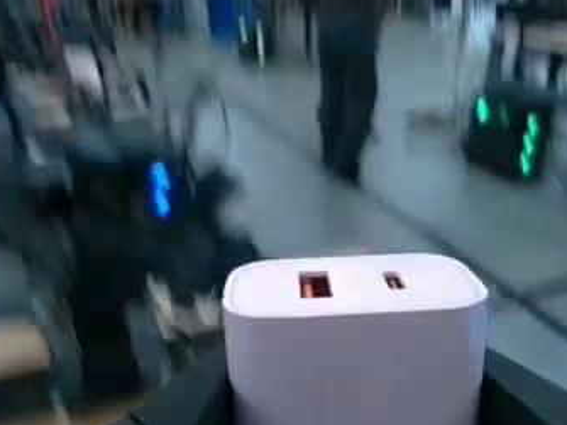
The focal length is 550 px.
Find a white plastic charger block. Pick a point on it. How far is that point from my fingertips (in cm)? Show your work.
Where the fingertips would meet: pixel (357, 368), depth: about 10.9 cm
White plastic charger block: pixel (357, 329), depth: about 8.2 cm
Forward = object depth - fingertip depth = 8.2 - 10.9 = -2.7 cm
Right of the fingertips: about -0.3 cm
Down from the fingertips: about -1.0 cm
Straight-line distance = sqrt(forward^2 + right^2 + down^2) = sqrt((-2.7)^2 + (-0.3)^2 + (-1.0)^2) = 2.9 cm
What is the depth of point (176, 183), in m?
0.447
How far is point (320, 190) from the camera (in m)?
3.423
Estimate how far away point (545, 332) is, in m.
2.146
